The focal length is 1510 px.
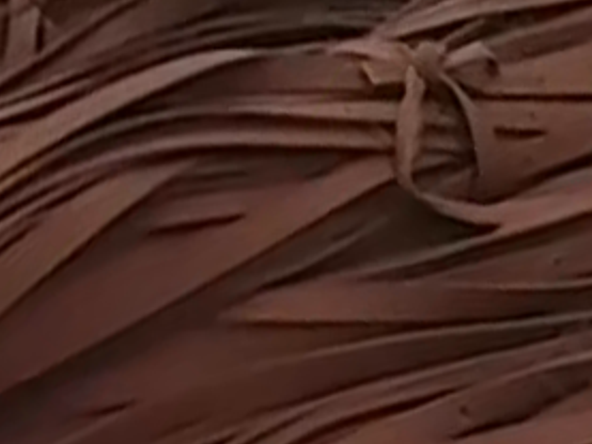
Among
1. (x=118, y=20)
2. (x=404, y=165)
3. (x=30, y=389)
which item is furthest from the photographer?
(x=118, y=20)

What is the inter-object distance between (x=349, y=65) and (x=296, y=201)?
79 millimetres

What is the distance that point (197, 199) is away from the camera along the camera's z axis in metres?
0.607

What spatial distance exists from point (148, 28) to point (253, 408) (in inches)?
10.33

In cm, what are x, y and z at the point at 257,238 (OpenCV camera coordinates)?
(-1.5, 0.7, 61.8)

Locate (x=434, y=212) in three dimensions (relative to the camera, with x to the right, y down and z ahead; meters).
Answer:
(0.060, -0.004, 0.652)

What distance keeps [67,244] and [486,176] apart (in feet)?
0.650

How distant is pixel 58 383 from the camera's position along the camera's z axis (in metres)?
0.567

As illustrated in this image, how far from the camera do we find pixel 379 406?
1.968 feet

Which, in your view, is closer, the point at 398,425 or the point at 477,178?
the point at 398,425

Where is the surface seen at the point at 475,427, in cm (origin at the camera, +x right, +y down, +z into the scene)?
(7.1, 8.2, 59.4)

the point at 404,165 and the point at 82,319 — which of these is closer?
the point at 82,319

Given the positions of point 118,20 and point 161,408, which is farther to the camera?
point 118,20

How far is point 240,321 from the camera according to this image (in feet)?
2.001

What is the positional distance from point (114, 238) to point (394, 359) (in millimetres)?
125

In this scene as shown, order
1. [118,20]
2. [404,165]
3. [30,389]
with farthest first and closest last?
1. [118,20]
2. [404,165]
3. [30,389]

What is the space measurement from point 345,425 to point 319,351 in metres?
0.039

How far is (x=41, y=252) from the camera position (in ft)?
1.864

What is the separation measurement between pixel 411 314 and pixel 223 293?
83 mm

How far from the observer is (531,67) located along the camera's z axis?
2.377ft

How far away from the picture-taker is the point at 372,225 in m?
0.641

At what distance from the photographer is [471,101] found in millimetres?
684

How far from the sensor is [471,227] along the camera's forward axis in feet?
2.151
